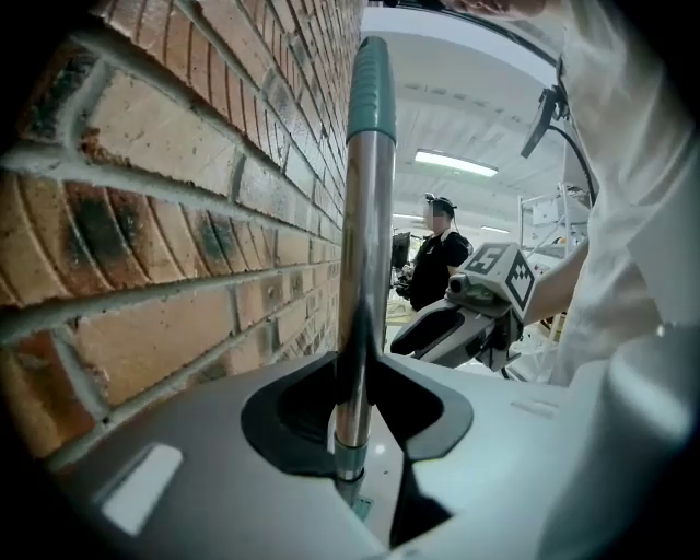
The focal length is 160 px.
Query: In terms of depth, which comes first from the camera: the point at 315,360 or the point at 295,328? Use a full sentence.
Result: Of the point at 315,360 and the point at 295,328, the shallower in depth is the point at 315,360.
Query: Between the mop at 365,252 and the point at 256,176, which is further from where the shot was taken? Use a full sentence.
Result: Of the point at 256,176 and the mop at 365,252, the one sitting further away is the point at 256,176.
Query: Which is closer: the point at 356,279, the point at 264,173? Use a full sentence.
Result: Of the point at 356,279 and the point at 264,173, the one in front from the camera's view is the point at 356,279.
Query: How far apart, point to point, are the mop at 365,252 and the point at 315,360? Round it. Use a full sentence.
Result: The straight-line distance between the mop at 365,252 and the point at 315,360 is 7 centimeters.
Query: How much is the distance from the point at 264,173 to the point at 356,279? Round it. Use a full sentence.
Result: Taking depth into account, the point at 264,173 and the point at 356,279 are 16 centimeters apart.
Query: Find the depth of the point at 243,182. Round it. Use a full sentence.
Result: Looking through the camera, the point at 243,182 is about 12 centimeters away.
